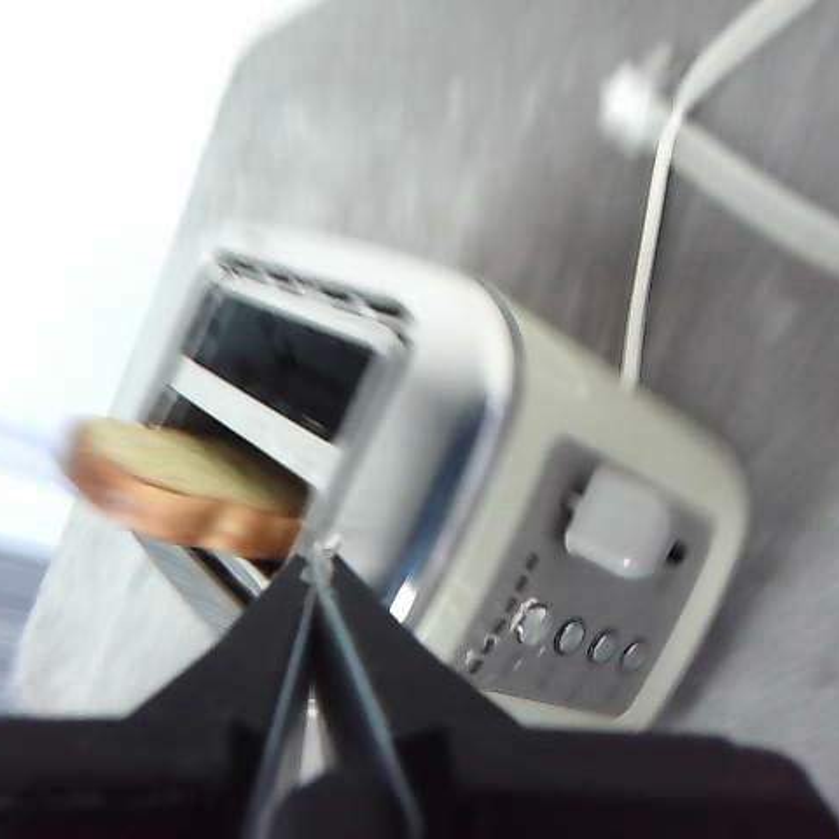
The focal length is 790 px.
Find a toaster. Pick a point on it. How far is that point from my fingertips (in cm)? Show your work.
Where the fingertips would meet: pixel (329, 569), depth ≈ 13.4 cm
Toaster: pixel (539, 516), depth ≈ 23.7 cm
Forward = object depth − fingertip depth = 23.7 − 13.4 = 10.3 cm
Right of the fingertips ≈ 6.3 cm
Down from the fingertips ≈ 0.4 cm
Total distance = √(forward² + right² + down²) = √(10.3² + 6.3² + 0.4²) = 12.1 cm
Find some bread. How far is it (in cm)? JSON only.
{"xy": [182, 488], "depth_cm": 27.9}
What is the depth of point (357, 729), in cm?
9.0
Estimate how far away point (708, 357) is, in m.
0.367
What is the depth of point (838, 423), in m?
0.317
